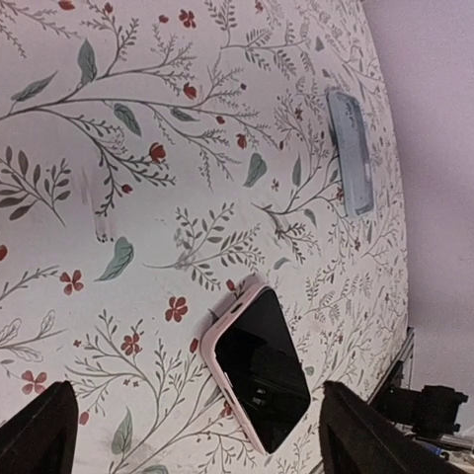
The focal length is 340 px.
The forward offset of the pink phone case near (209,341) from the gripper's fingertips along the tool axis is 9.5 centimeters.
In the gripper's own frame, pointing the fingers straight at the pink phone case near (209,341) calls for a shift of 0.8 centimeters to the right and 6.4 centimeters down.
